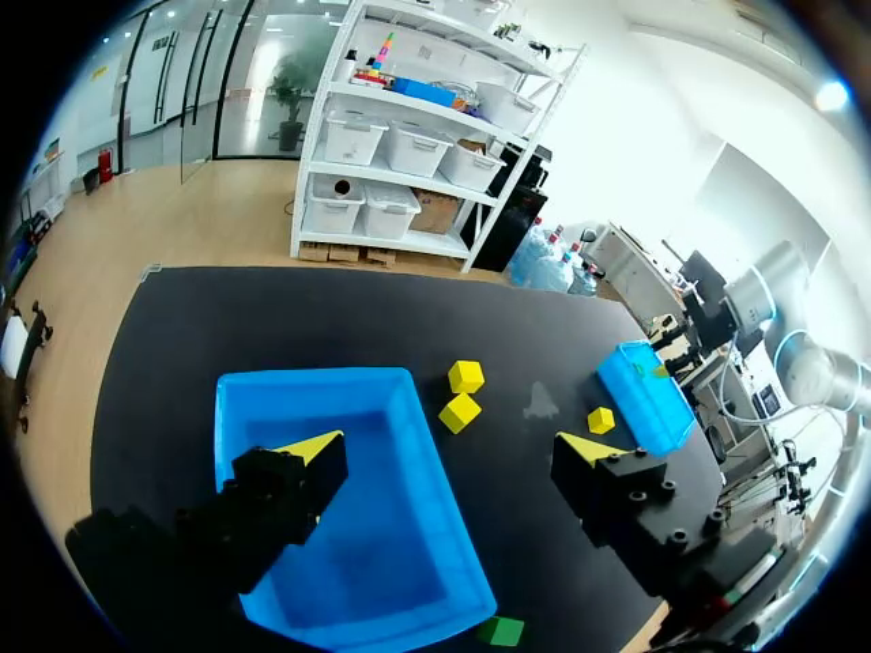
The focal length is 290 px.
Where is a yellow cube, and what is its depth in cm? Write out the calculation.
Pixel: (460, 408)
Edge pixels: (445, 425), (473, 400)
Size in the image = sqrt((473 - 445)^2 + (425 - 400)^2) = 38 px
Physical size ≈ 4.1 cm
Depth = focal length * physical size / size in the image = 290 * 4.1 / 38 = 31.3 cm
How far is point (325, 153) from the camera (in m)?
1.05
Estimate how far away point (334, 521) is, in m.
0.20
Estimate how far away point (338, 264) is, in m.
1.50
